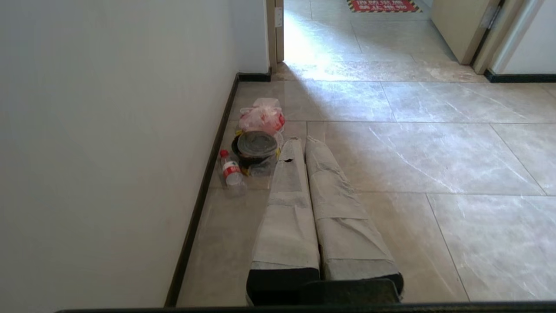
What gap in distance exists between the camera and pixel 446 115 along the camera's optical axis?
1.313 metres

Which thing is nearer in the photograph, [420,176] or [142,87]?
[142,87]

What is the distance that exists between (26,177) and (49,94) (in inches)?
4.30

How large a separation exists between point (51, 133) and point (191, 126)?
52.4 centimetres

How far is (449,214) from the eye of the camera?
3.031 feet

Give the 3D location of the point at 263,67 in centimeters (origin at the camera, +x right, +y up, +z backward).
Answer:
(-8.8, 50.4, -153.3)

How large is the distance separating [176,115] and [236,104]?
2.259ft

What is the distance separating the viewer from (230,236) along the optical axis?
0.882 meters

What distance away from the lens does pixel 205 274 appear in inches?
31.33

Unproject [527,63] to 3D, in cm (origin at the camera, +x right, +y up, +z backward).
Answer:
(127.2, 50.0, -144.6)

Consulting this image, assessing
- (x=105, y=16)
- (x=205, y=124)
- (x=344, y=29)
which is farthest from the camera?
(x=344, y=29)

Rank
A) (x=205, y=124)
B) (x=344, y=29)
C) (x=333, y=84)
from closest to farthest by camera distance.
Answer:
1. (x=205, y=124)
2. (x=333, y=84)
3. (x=344, y=29)

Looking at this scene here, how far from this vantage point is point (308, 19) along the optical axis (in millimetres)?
2311

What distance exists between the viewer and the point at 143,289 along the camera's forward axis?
0.603 meters

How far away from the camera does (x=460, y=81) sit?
1.540 m

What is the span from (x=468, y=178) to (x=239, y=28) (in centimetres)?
119.7

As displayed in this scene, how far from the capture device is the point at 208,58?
3.379ft

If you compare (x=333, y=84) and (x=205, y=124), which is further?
(x=333, y=84)

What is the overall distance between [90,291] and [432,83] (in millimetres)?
1690

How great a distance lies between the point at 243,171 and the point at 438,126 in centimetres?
88.3

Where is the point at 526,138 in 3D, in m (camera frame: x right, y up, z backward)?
(1.043, 0.096, -1.188)

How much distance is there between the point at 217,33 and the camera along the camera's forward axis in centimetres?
114.0
